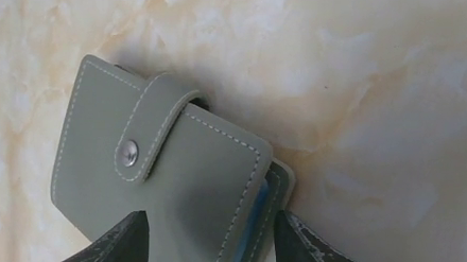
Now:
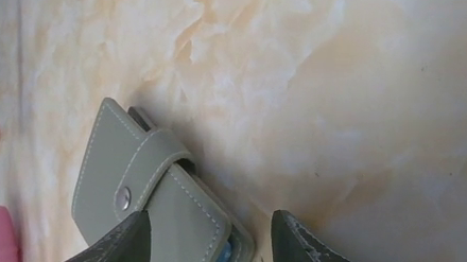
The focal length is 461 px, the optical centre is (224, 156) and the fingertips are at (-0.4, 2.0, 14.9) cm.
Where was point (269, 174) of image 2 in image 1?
[270, 100]
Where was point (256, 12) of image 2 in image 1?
out of view
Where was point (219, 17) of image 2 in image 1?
out of view
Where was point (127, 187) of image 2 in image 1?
[132, 139]
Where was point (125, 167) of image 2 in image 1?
[126, 119]
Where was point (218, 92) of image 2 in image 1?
[202, 29]
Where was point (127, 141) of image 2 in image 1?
[123, 93]
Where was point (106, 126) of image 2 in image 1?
[92, 84]
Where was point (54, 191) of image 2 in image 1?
[3, 180]
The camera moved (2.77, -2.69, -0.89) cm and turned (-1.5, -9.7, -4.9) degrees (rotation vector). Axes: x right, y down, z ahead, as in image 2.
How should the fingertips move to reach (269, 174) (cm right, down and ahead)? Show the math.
Same point in image 1: (270, 100)
Lens distortion: small
Without the rotation = (270, 100) rotated by (1.5, 9.7, 4.9) degrees = (357, 93)
Shift in x = 357 − 269 = 88 px
Pixels from centre = 357 − 224 = 133 px
Depth = (focal length × move right − pixels from centre × move ahead) ÷ shift = (461 × 2.77 − 133 × (-0.89)) ÷ 88 = (1276.97 − (-118.37)) ÷ 88 = 1395.34 ÷ 88 = 15.9 cm
Right of the camera = (x − centre x) × depth ÷ focal length = (269 − 224) × 15.9 ÷ 461 = 1.6 cm
Down from the camera = (y − centre y) × depth ÷ focal length = (174 − 156) × 15.9 ÷ 461 = 0.6 cm
Offset = (right, down, depth) − fingertips = (1.6, 0.6, 15.9) − (-0.4, 2.0, 14.9) = (2.0, -1.4, 1.0) cm
Is that point where the fingertips would close? no
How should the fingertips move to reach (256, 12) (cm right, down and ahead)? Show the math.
Same point in image 1: out of view, so can't triangulate
Depth by eye ≈ 16.4 cm
Right of the camera = (x − centre x) × depth ÷ focal length = (256 − 224) × 16.4 ÷ 461 = 1.1 cm
Down from the camera = (y − centre y) × depth ÷ focal length = (12 − 156) × 16.4 ÷ 461 = -5.1 cm
Offset = (right, down, depth) − fingertips = (1.1, -5.1, 16.4) − (-0.4, 2.0, 14.9) = (1.5, -7.1, 1.5) cm
Is that point where the fingertips would close? no
